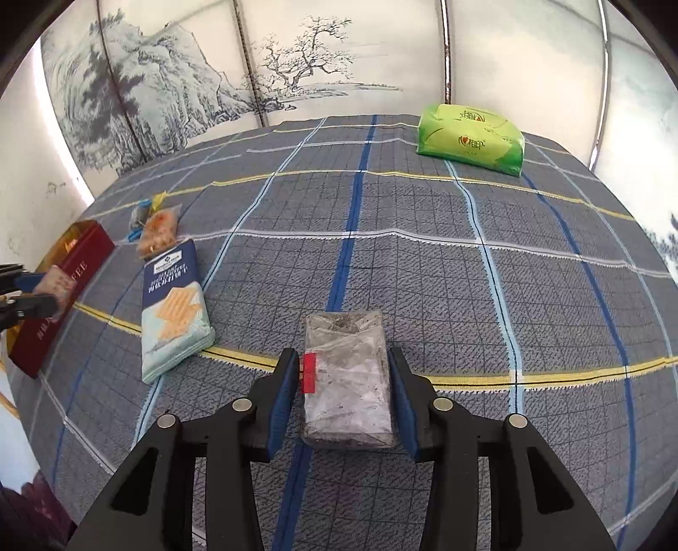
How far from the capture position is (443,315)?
14.3cm

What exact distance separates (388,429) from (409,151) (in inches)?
12.66

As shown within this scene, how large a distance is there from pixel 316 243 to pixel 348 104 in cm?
54.3

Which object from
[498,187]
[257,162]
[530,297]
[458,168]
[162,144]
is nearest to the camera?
[530,297]

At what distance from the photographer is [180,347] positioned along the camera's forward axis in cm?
13.2

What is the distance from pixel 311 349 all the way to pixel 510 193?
0.839ft

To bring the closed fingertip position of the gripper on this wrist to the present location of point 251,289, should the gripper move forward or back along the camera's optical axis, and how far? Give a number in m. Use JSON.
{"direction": "forward", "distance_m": 0.043}

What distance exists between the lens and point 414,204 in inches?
8.53

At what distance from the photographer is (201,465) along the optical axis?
9.7cm

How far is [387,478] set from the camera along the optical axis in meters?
0.092

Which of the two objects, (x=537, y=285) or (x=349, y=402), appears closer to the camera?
(x=349, y=402)

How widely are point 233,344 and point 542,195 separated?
1.096 ft

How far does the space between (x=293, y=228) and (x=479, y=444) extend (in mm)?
198

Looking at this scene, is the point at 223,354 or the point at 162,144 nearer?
the point at 223,354

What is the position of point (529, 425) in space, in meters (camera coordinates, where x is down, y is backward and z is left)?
(0.044, -0.058, -0.061)

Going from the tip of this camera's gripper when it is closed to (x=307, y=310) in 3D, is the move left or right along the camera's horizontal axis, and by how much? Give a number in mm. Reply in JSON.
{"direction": "left", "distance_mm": 21}

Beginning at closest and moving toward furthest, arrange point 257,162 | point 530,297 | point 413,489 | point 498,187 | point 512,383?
point 413,489
point 512,383
point 530,297
point 498,187
point 257,162

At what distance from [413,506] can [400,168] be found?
29.6 centimetres

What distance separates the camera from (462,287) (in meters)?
0.153

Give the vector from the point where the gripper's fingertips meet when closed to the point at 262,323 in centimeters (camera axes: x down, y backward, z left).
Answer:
(-1.4, -2.5, 4.8)

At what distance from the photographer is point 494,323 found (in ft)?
0.437

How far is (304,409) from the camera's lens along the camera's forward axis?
0.097 m

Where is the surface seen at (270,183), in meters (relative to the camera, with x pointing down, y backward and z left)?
(-0.120, -0.276, 0.080)

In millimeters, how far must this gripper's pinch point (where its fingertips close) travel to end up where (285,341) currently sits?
36

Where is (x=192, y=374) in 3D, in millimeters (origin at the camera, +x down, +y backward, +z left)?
(53, -135, 90)

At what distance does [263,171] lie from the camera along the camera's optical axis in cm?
30.7
